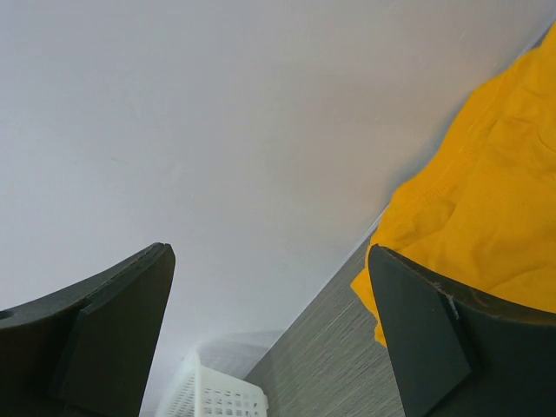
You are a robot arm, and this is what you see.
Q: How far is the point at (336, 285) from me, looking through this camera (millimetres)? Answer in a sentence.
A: The point at (336, 285) is at a depth of 357 mm.
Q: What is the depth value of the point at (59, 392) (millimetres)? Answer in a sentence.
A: The point at (59, 392) sits 71 mm from the camera.
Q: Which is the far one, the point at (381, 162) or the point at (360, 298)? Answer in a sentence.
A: Of the point at (381, 162) and the point at (360, 298), the one with the larger depth is the point at (360, 298).
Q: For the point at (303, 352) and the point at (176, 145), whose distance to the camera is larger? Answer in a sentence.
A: Between the point at (303, 352) and the point at (176, 145), the one lying at greater depth is the point at (303, 352).
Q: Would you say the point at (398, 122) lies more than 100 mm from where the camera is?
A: Yep.
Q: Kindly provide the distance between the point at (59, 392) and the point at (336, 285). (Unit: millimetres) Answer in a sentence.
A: From the point at (59, 392) to the point at (336, 285) it is 307 mm.
